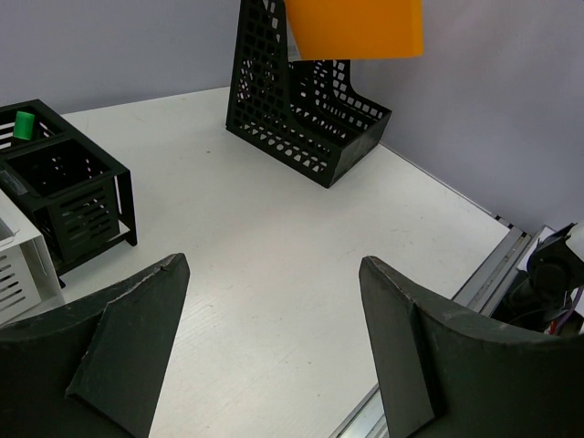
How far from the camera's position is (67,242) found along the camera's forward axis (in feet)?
1.30

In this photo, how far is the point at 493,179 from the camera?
775 mm

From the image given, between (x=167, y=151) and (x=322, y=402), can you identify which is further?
(x=167, y=151)

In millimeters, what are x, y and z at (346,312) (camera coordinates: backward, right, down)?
(-487, 83, 123)

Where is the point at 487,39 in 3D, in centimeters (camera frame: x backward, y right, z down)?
(-69.1, 39.5, -35.7)

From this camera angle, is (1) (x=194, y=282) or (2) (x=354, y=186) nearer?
(1) (x=194, y=282)

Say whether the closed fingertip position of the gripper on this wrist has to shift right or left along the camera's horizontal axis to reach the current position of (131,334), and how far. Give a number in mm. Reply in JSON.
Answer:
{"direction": "left", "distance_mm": 37}

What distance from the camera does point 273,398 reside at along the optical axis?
0.39 metres

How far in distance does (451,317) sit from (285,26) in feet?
1.97

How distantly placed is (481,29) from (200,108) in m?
0.59

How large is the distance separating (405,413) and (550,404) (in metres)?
0.05

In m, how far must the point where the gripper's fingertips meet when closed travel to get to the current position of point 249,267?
0.36

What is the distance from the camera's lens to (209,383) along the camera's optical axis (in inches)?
15.06

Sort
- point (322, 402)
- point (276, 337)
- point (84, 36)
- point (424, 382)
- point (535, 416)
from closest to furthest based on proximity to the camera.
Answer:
point (535, 416) < point (424, 382) < point (322, 402) < point (276, 337) < point (84, 36)

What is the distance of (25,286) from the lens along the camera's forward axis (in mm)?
353

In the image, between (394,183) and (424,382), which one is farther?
(394,183)

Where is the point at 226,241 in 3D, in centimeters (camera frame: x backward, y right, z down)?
(-53.1, -8.6, 2.8)

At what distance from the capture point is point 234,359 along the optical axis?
0.41m

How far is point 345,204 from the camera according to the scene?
0.66 m

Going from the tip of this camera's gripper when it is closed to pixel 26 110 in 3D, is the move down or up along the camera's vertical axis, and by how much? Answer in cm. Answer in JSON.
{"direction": "up", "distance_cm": 15.8}

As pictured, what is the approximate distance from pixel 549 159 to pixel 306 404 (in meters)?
0.67

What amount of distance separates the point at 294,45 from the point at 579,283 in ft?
1.77

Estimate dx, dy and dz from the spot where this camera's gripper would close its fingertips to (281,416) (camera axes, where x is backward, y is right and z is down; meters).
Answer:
(-0.225, 0.002, 0.188)

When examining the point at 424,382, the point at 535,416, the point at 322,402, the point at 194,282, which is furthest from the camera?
the point at 194,282

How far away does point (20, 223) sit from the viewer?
32.1cm

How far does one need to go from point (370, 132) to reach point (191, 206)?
0.38 m

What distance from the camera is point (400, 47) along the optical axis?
1.692 feet
